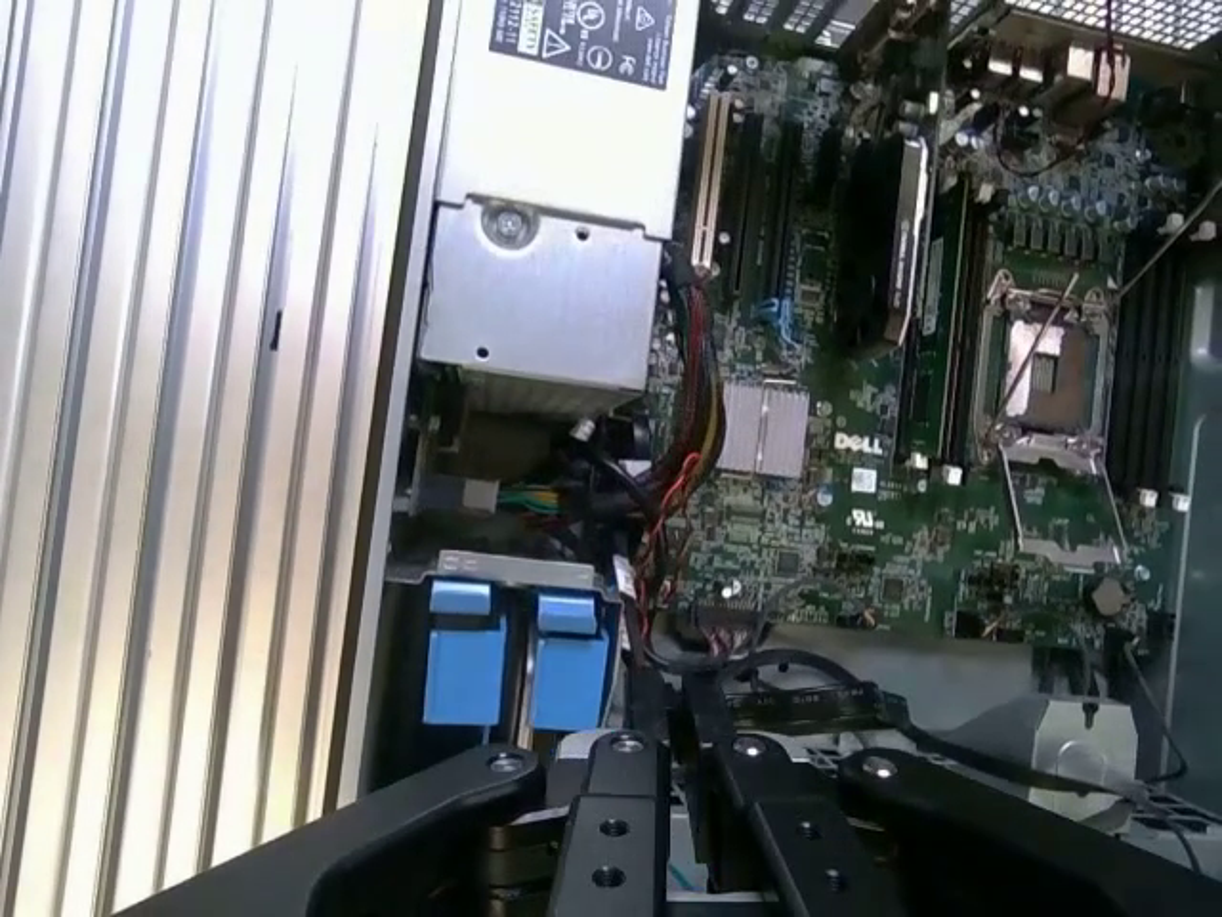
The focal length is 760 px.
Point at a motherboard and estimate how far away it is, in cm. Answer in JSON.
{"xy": [881, 497], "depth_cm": 37.9}
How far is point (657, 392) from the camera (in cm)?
35.9
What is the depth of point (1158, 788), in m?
0.381
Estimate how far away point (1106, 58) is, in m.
0.369
